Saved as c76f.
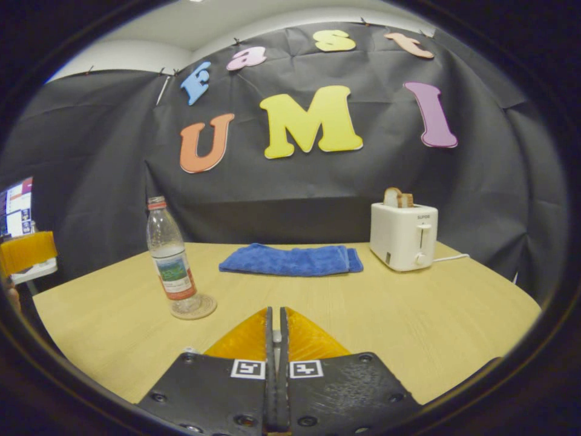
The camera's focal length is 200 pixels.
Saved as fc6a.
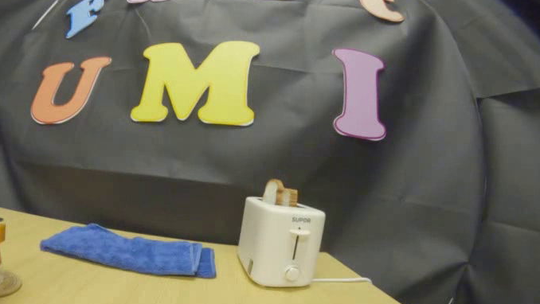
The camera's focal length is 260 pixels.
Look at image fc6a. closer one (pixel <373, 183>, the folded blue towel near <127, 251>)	the folded blue towel near <127, 251>
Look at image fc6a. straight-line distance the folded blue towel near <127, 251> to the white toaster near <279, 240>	12.4 inches
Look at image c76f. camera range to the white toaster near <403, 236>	15.8 inches
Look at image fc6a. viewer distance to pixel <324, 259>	25.0 inches
